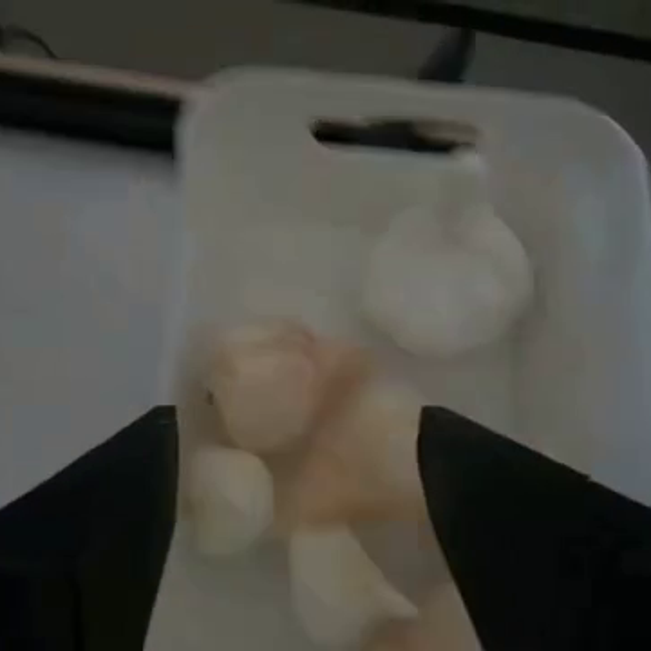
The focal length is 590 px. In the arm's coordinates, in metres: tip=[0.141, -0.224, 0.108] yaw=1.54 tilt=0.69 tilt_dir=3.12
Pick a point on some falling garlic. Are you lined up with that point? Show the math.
Falling garlic: at (272, 391)
Where the gripper would land if lowered straight down: (286, 469)
Offset right in the picture ≈ -0.004 m
Offset up in the picture ≈ 0.022 m
Picture right, in the arm's axes = (cos(yaw), sin(yaw)) = (cos(1.54), sin(1.54)) = (0.031, 1.000)
Picture up, in the arm's axes = (-sin(yaw), cos(yaw)) = (-1.000, 0.031)
Move = offset right × picture right + offset up × picture up = -0.004 × (0.031, 1.000) + 0.022 × (-1.000, 0.031) = (-0.022, -0.003) m
Target = tip + move = (0.141, -0.224) + (-0.022, -0.003) = (0.119, -0.227) m
Distance to move = √((-0.022)² + (-0.003)²) = 0.022 m
Lined up (within 0.02 m)? 0.022 ≥ 0.02, so no
